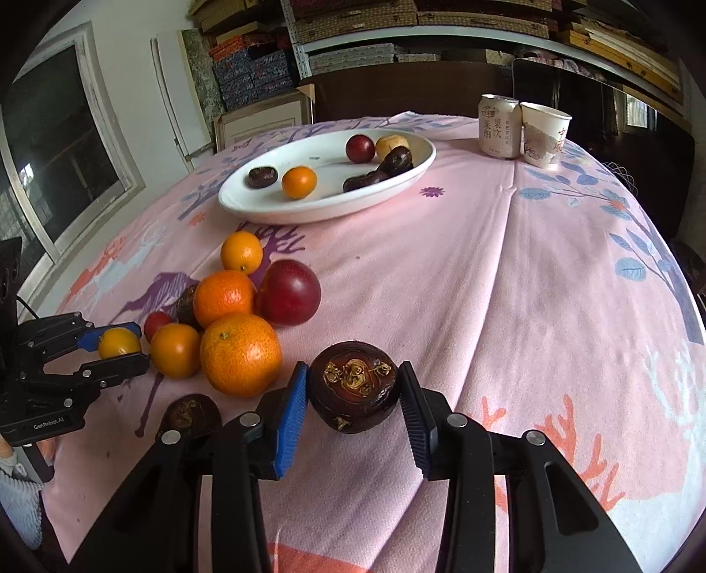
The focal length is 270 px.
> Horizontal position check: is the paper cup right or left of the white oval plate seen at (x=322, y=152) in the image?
right
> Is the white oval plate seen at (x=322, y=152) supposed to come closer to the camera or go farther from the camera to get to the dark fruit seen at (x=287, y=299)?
closer
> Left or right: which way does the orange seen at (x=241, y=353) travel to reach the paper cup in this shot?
right
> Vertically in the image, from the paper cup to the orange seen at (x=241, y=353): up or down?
down
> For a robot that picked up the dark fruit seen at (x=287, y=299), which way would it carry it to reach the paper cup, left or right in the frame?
right
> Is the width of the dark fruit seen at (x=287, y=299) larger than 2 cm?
yes
